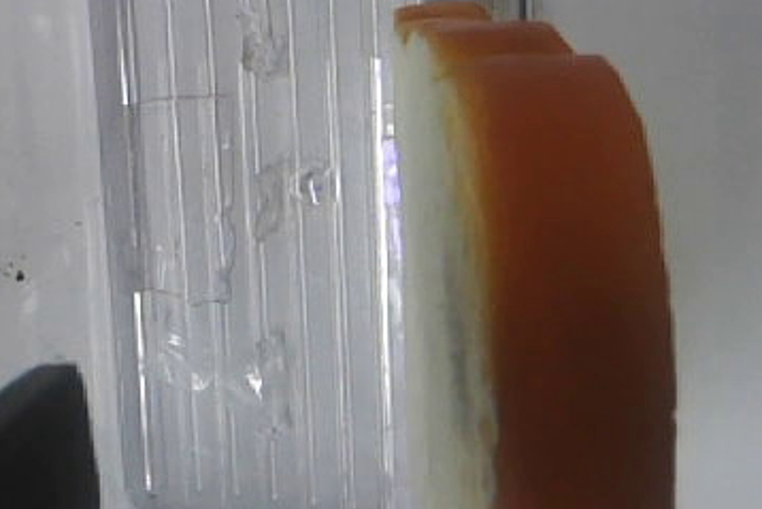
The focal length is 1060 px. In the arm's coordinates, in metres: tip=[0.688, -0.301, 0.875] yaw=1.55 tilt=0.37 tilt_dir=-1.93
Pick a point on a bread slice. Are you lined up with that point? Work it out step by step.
Bread slice: pixel (535, 356)
Spot straight below the gripper: (458, 401)
Offset right in the picture ≈ 0.012 m
Offset up in the picture ≈ 0.013 m
Picture right, in the arm's axes = (cos(yaw), sin(yaw)) = (cos(1.55), sin(1.55)) = (0.021, 1.000)
Picture up, in the arm's axes = (-sin(yaw), cos(yaw)) = (-1.000, 0.021)
Move = offset right × picture right + offset up × picture up = 0.012 × (0.021, 1.000) + 0.013 × (-1.000, 0.021) = (-0.013, 0.012) m
Goal = tip + move = (0.688, -0.301) + (-0.013, 0.012) = (0.675, -0.289) m
Length of the move = √((-0.013)² + 0.012²) = 0.018 m
Lined up (within 0.02 m)? 0.018 < 0.02, so yes
